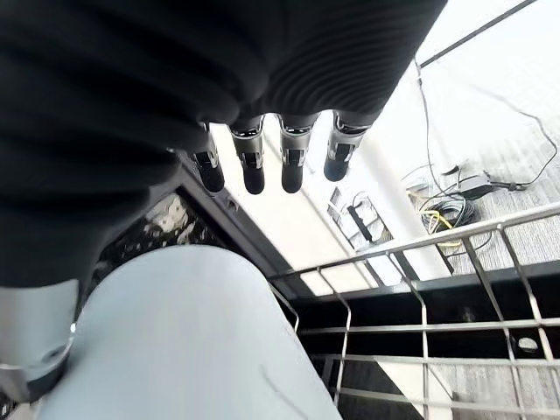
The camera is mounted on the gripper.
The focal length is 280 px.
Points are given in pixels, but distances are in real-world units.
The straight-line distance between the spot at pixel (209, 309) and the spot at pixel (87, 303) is 0.051 m.
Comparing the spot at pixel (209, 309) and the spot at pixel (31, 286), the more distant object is the spot at pixel (209, 309).
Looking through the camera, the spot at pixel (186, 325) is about 0.085 m away.
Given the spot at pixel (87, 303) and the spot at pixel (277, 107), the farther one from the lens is the spot at pixel (87, 303).
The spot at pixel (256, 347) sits 0.085 m from the camera.
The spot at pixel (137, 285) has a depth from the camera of 0.097 m.
